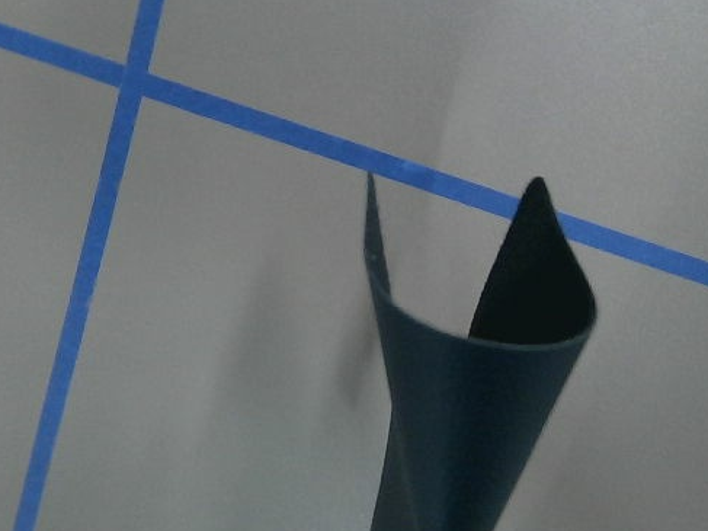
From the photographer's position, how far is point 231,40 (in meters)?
0.286

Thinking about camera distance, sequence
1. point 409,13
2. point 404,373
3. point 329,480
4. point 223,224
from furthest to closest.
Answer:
point 329,480
point 223,224
point 409,13
point 404,373

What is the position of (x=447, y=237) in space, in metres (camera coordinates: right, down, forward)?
(0.041, -0.012, 0.296)

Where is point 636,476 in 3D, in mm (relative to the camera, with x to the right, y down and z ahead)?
(134, 100, 313)

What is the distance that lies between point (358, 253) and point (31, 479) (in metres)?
0.200

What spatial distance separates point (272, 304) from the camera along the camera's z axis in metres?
0.309

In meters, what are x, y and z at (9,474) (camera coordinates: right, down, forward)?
(-0.171, 0.104, 0.338)

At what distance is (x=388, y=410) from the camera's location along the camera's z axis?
316mm

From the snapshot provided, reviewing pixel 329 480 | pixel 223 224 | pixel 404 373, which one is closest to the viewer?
pixel 404 373

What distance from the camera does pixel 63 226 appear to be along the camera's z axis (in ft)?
1.013

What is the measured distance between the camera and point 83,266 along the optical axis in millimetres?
312

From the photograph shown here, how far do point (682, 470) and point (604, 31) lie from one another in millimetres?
204

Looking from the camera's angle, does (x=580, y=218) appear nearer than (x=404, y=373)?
No

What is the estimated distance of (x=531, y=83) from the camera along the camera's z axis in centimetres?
27.9

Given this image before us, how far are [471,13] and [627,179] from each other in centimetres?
9.6

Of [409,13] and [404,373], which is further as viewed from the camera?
[409,13]

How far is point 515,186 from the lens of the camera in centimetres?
28.9

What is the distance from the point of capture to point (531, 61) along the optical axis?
277mm

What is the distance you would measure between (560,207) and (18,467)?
0.948ft

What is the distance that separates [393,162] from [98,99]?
131mm

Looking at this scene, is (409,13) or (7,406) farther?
(7,406)

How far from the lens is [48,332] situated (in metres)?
0.320

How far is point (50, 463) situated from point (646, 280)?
0.296 metres
